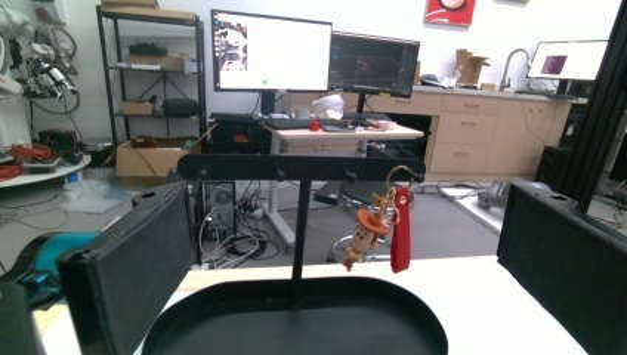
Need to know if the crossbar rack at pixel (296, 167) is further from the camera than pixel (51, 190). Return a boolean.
false
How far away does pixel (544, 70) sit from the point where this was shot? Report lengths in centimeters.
318.9 centimeters
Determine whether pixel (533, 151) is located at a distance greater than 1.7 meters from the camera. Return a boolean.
true
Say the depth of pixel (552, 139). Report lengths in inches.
117.4 inches
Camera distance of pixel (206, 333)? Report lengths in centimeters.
34.0 centimeters
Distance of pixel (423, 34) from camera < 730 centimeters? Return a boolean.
true
